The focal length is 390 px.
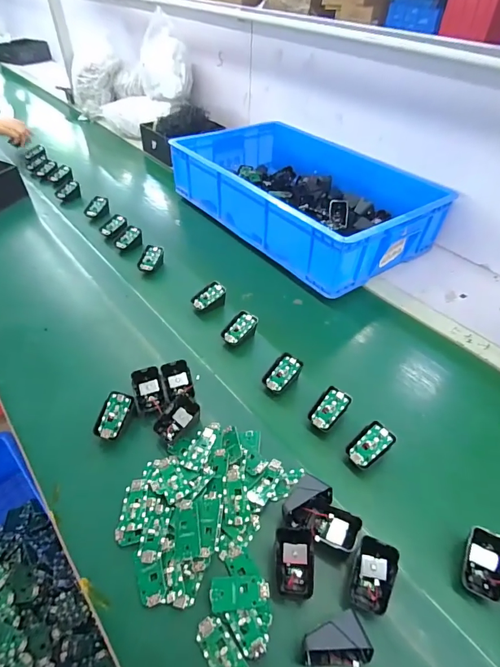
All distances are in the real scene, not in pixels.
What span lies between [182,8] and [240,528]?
5.108ft

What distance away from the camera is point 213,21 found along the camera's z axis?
1263 mm

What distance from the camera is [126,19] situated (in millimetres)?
1683

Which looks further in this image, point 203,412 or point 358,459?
point 203,412

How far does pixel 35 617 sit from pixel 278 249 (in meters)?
0.860

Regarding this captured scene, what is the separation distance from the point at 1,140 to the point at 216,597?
188.2cm

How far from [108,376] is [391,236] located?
0.605m

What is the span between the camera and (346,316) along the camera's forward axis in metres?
0.780

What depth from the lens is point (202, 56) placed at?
1.370m

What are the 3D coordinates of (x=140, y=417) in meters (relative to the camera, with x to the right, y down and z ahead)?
(-0.169, 0.130, 0.595)

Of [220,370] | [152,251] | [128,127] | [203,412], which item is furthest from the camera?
[128,127]

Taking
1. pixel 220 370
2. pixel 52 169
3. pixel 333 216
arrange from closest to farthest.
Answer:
pixel 220 370 → pixel 333 216 → pixel 52 169

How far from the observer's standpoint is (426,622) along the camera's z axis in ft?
1.436

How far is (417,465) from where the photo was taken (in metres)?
0.700

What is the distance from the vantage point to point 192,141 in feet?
3.562

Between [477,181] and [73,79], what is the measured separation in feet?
5.465

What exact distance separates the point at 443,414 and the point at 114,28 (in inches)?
79.43

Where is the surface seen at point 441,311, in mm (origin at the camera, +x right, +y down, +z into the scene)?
(401, -47, 808)

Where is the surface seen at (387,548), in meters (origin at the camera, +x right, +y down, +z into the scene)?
(0.157, 0.245, 0.439)

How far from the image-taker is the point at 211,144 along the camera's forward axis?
3.723ft

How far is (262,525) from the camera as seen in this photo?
48.6 cm

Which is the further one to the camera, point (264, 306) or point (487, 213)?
point (487, 213)

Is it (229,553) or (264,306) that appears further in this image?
(264,306)
